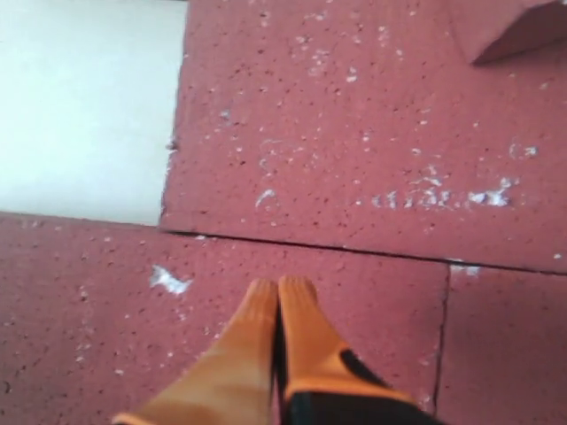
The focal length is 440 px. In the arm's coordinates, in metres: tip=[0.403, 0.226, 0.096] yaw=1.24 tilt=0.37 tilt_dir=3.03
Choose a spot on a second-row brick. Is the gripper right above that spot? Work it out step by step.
Second-row brick: at (354, 116)
Going straight down, the gripper lands at: (290, 269)
Error right in the image ≈ 0.026 m
Error up in the image ≈ 0.066 m
Image right, in the arm's axes = (cos(yaw), sin(yaw)) = (cos(1.24), sin(1.24)) = (0.325, 0.946)
Image up, in the arm's axes = (-sin(yaw), cos(yaw)) = (-0.946, 0.325)
Move = error right × image right + error up × image up = 0.026 × (0.325, 0.946) + 0.066 × (-0.946, 0.325) = (-0.054, 0.046) m
Target = tip + move = (0.403, 0.226) + (-0.054, 0.046) = (0.349, 0.272) m
Distance to move = √((-0.054)² + 0.046²) = 0.071 m
Lined up (within 0.02 m)? 0.071 ≥ 0.02, so no
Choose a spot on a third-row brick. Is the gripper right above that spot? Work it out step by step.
Third-row brick: at (107, 336)
Going straight down, the gripper lands at: (290, 269)
Error right in the image ≈ -0.076 m
Error up in the image ≈ -0.030 m
Image right, in the arm's axes = (cos(yaw), sin(yaw)) = (cos(1.24), sin(1.24)) = (0.325, 0.946)
Image up, in the arm's axes = (-sin(yaw), cos(yaw)) = (-0.946, 0.325)
Move = error right × image right + error up × image up = -0.076 × (0.325, 0.946) + (-0.030) × (-0.946, 0.325) = (0.004, -0.082) m
Target = tip + move = (0.403, 0.226) + (0.004, -0.082) = (0.407, 0.144) m
Distance to move = √(0.004² + (-0.082)²) = 0.082 m
Lined up (within 0.02 m)? 0.082 ≥ 0.02, so no
